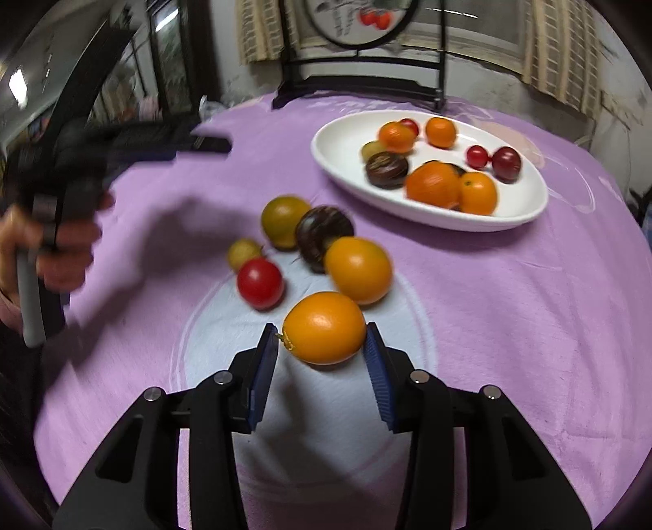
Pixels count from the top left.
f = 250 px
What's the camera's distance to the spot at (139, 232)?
About 0.227 meters.
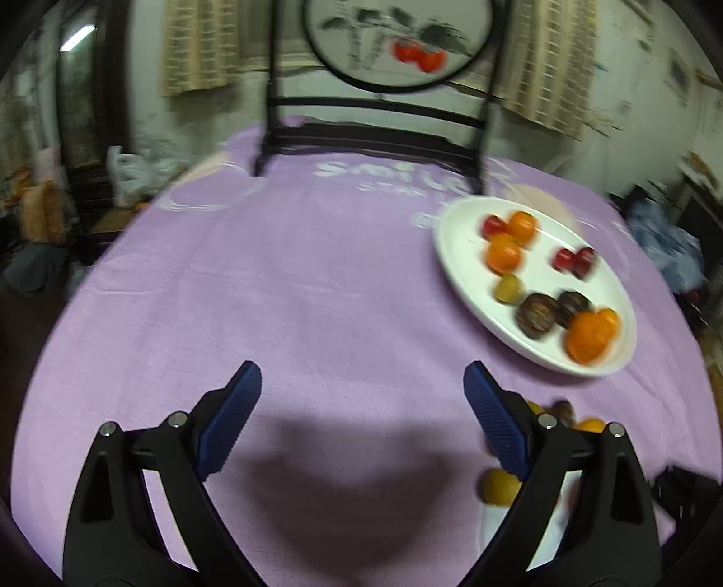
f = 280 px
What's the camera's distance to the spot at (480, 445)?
About 0.149 meters.
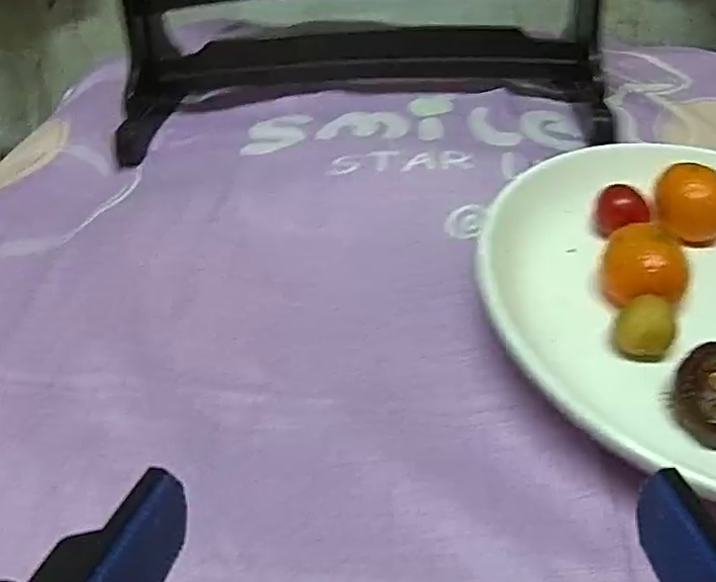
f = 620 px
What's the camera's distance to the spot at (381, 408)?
About 0.240 meters.
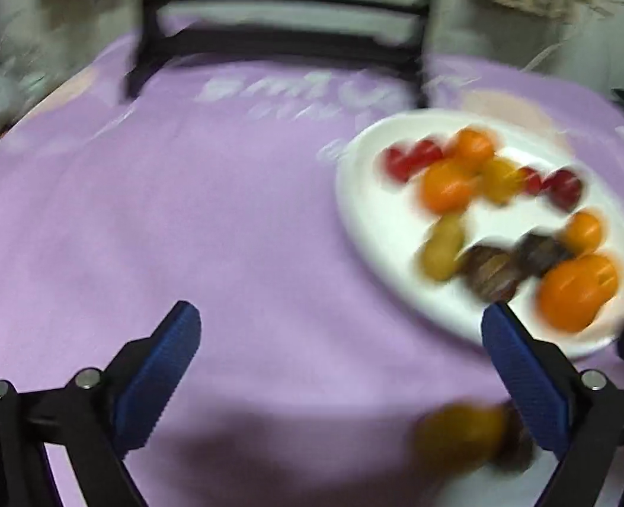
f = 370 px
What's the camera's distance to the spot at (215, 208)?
About 0.250 meters.
